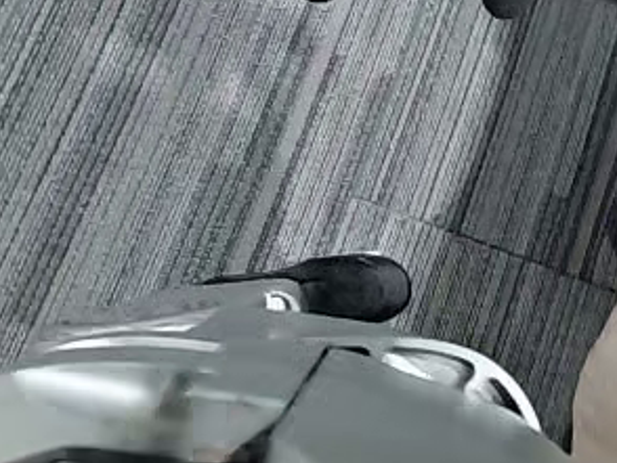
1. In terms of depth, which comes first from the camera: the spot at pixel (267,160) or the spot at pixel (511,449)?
The spot at pixel (511,449)
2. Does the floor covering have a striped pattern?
Yes, it does.
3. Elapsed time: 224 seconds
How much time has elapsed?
The elapsed time is 224 seconds.
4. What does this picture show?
A downward view of a striped grey carpet with a black shoe and a blurry grey and white object in the foreground.
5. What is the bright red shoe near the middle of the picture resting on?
The shoe is black, not red; it's on carpet.
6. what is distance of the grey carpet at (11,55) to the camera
62.3 cm
